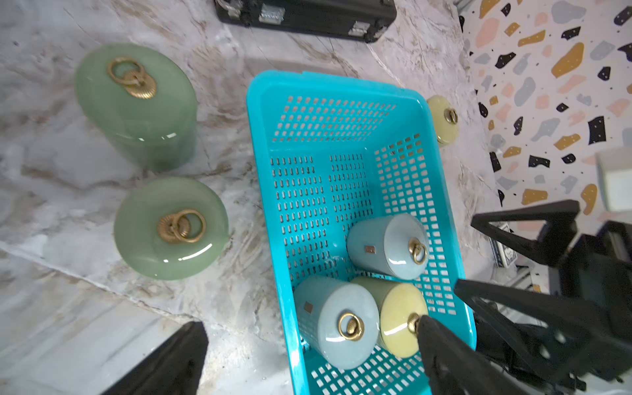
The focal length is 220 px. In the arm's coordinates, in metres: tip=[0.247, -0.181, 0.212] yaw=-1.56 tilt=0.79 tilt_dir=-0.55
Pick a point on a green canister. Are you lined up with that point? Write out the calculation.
Green canister: at (135, 92)
Spot straight below the gripper: (234, 277)
Error right in the picture ~ -0.095 m
Error up in the picture ~ 0.142 m
Picture right, in the arm's axes = (cos(yaw), sin(yaw)) = (cos(-1.56), sin(-1.56)) = (0.011, -1.000)
Picture up, in the arm's axes = (-sin(yaw), cos(yaw)) = (1.000, 0.011)
Move = error right * picture right + error up * picture up = -0.095 * (0.011, -1.000) + 0.142 * (1.000, 0.011) = (0.141, 0.097) m
Goal = tip + move = (0.247, -0.181) + (0.141, 0.097) = (0.388, -0.084) m
Distance to move = sqrt(0.141**2 + 0.097**2) = 0.171 m
Lined up (within 0.02 m)? 0.171 >= 0.02, so no
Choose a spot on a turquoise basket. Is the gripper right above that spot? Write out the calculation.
Turquoise basket: at (347, 157)
Spot straight below the gripper: (234, 277)
Error right in the picture ~ 0.168 m
Error up in the picture ~ 0.171 m
Picture right, in the arm's axes = (cos(yaw), sin(yaw)) = (cos(-1.56), sin(-1.56)) = (0.011, -1.000)
Picture up, in the arm's axes = (-sin(yaw), cos(yaw)) = (1.000, 0.011)
Move = error right * picture right + error up * picture up = 0.168 * (0.011, -1.000) + 0.171 * (1.000, 0.011) = (0.173, -0.166) m
Goal = tip + move = (0.247, -0.181) + (0.173, -0.166) = (0.420, -0.347) m
Distance to move = sqrt(0.173**2 + (-0.166)**2) = 0.240 m
Lined up (within 0.02 m)? 0.240 >= 0.02, so no
